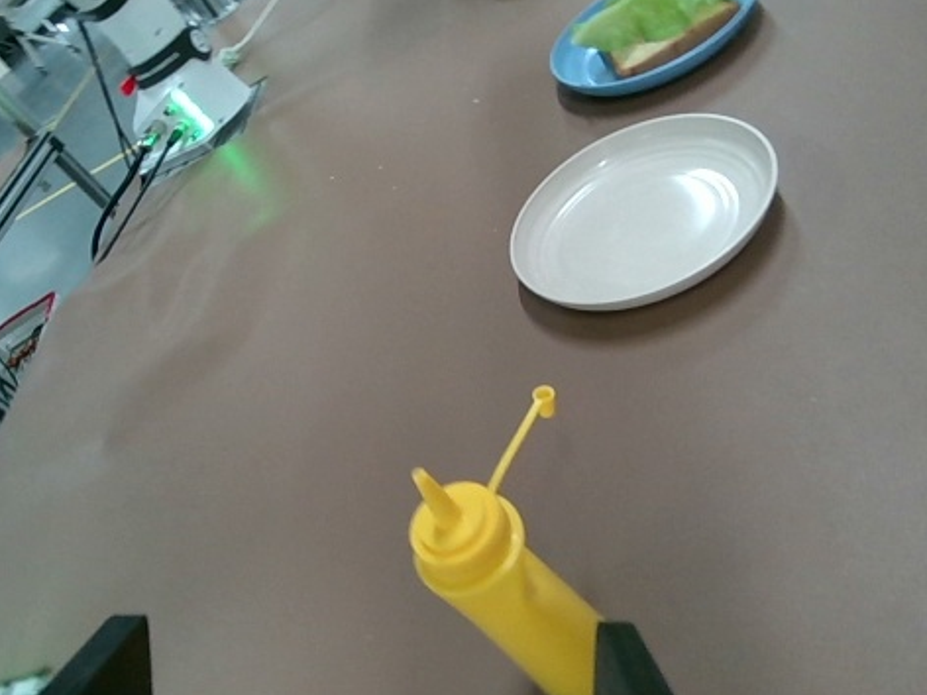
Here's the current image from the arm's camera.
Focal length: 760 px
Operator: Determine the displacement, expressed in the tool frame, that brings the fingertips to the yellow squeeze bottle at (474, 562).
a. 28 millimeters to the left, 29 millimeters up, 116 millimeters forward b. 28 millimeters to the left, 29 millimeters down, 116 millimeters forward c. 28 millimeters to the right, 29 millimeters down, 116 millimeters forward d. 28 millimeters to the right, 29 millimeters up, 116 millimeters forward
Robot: c
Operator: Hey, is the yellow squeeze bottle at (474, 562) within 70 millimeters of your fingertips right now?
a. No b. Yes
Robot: a
